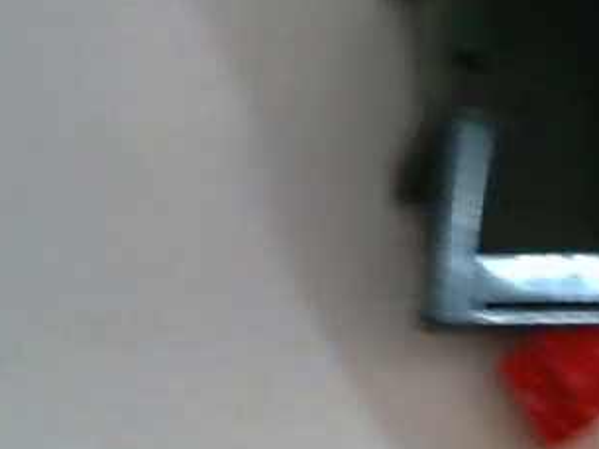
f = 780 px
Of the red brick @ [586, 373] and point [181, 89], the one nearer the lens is the red brick @ [586, 373].
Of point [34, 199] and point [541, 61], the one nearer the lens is point [34, 199].
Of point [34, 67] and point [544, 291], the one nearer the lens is point [544, 291].
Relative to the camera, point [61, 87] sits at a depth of 26.7 centimetres.
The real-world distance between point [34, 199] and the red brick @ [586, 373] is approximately 17.8 centimetres.
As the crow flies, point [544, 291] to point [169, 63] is 14.9 centimetres.
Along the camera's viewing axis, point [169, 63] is 27.6 centimetres out.
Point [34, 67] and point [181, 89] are 4.8 centimetres apart.
